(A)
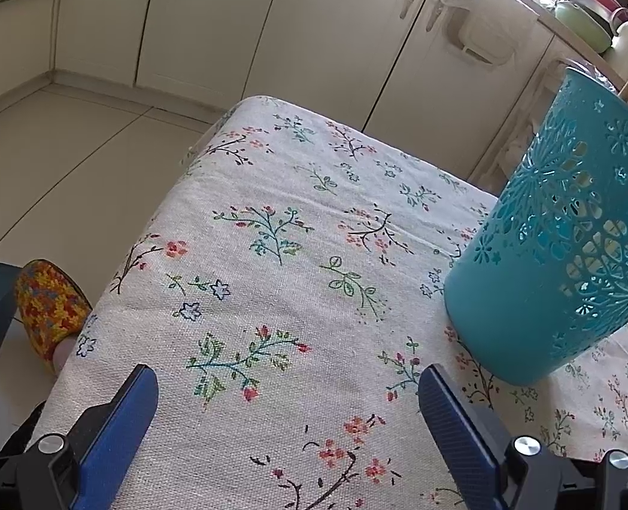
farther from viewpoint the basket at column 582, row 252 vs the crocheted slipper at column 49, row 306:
the crocheted slipper
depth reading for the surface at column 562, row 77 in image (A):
0.709 m
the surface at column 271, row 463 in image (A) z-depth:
0.117 m
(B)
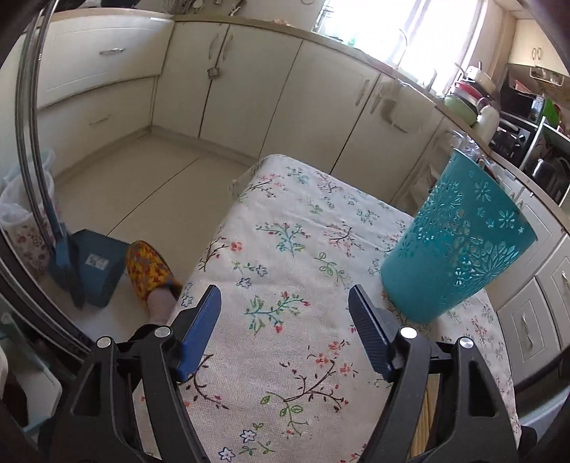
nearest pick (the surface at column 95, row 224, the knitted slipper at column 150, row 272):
the knitted slipper at column 150, row 272
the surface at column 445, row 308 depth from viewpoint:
0.171 m
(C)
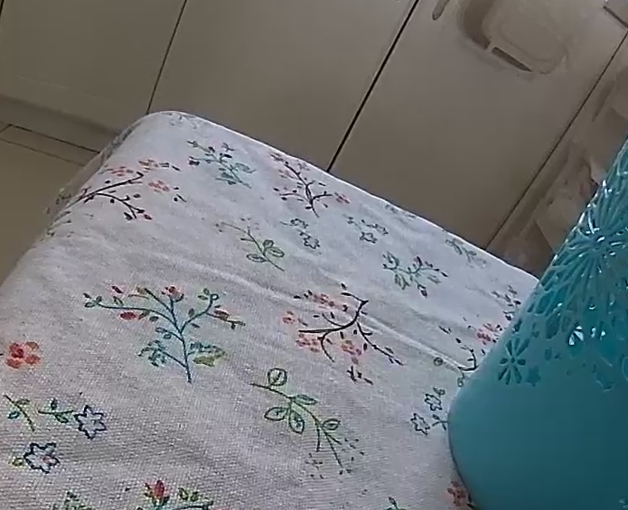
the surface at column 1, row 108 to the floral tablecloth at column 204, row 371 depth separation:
0.857 m
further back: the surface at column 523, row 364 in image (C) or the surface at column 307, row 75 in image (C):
the surface at column 307, row 75 in image (C)
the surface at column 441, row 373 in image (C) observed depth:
0.243 m
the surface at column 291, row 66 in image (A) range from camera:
0.939 m
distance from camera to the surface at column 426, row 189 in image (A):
0.318 m
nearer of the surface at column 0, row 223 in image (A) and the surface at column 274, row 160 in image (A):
the surface at column 274, row 160 in image (A)
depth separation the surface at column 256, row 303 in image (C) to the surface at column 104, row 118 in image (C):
0.836 m
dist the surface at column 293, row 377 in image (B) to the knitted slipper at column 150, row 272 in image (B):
0.433 m
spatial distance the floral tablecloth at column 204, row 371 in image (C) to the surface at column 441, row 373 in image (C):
0.115 m
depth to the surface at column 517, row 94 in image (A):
0.869 m
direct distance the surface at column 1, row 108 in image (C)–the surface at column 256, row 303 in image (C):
1.090 m
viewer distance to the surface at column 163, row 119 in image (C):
0.313 m
